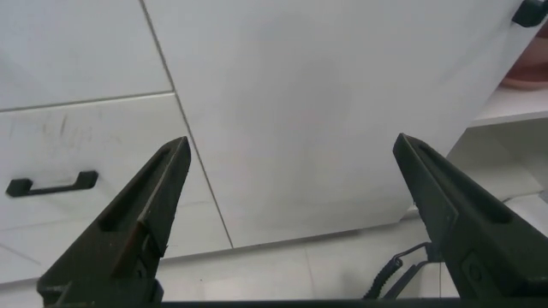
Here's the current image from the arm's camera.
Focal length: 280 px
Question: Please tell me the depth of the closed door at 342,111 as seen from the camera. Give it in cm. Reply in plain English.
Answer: Relative to the camera, the closed door at 342,111 sits at a depth of 33.7 centimetres.

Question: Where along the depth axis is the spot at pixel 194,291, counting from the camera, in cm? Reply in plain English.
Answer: The distance from the camera to the spot at pixel 194,291 is 66.7 centimetres.

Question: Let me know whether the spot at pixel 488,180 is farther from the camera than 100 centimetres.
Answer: Nope.

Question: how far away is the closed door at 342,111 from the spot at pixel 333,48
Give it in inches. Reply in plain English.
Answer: The direct distance between the spot at pixel 333,48 and the closed door at 342,111 works out to 3.5 inches.

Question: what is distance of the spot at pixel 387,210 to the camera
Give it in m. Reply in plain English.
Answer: The depth of the spot at pixel 387,210 is 0.585 metres.

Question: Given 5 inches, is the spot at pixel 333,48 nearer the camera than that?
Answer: Nope.

